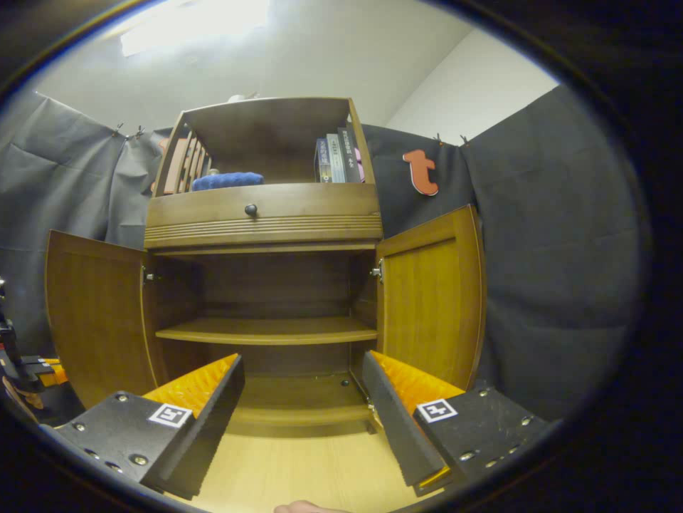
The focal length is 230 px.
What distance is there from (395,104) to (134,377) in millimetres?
2915

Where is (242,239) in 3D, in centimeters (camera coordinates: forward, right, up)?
(42.1, -19.5, 4.0)

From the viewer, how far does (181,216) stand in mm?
397

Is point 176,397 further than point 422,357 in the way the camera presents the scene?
No

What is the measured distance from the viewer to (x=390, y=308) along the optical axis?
429 millimetres

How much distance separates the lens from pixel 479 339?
20.3 cm

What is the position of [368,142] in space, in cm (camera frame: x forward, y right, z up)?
(98.4, 15.2, 62.2)

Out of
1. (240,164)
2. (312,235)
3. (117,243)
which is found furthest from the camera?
(240,164)

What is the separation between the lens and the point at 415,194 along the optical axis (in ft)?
3.285

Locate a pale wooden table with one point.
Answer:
[299,469]

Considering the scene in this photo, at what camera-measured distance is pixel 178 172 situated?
0.527 m

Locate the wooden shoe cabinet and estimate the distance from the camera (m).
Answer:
(264, 214), 0.441 m

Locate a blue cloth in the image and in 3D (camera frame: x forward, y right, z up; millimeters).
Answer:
[226,180], at (455, -258, 203)

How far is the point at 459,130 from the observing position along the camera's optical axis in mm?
1245

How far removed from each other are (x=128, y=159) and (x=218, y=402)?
1.145 m

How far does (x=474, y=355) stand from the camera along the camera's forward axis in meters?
0.201

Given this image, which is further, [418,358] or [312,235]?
[312,235]

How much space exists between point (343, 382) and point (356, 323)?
0.266 m

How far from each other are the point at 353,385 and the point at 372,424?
21.6 centimetres

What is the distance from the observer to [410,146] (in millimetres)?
1055

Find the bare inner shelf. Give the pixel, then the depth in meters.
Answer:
(267, 331), 0.500 meters
